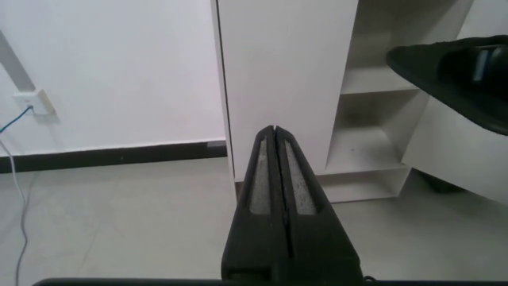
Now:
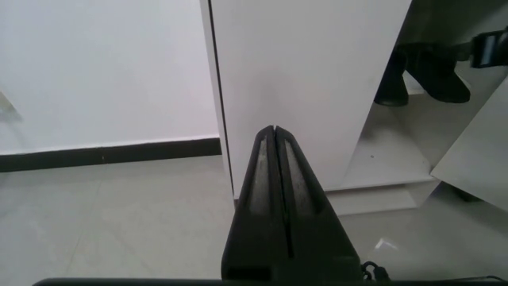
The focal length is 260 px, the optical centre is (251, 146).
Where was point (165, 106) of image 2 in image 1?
[178, 112]
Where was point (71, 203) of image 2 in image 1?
[93, 195]
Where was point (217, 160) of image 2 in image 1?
[221, 161]
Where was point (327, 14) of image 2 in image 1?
[298, 27]
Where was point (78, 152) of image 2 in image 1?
[101, 152]
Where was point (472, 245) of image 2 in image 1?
[443, 225]
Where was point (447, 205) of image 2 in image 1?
[421, 194]
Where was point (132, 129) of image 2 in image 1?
[150, 131]
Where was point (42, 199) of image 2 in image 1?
[69, 192]
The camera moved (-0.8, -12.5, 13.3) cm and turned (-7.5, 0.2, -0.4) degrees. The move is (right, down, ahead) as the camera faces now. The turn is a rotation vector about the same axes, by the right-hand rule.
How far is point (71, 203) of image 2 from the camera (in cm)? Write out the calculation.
Same point in image 1: (93, 195)
Lens distortion: small
Corrected for the turn = (93, 195) rotated by (7.5, -0.2, 0.4) degrees = (94, 159)
Disparity in y = 159 - 203 = -44 px
Pixels from centre = 159 - 146 = 13 px
Depth = (focal length × move down - pixels from centre × move ahead) / disparity = (260 × (-12.5) - 13 × 13.3) / (-44) = (-3250 - 172.9) / (-44) = -3422.9 / (-44) = 77.8 cm
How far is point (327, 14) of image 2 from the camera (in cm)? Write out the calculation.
Same point in image 1: (298, 27)
Lens distortion: small
Corrected for the turn = (298, 27) rotated by (7.5, -0.2, 0.4) degrees = (301, -17)
Disparity in y = -17 - 14 = -31 px
Pixels from centre = -17 - 146 = -163 px
Depth = (focal length × move down - pixels from centre × move ahead) / disparity = (260 × (-12.5) - (-163) × 13.3) / (-31) = (-3250 - (-2167.9)) / (-31) = -1082.1 / (-31) = 34.9 cm
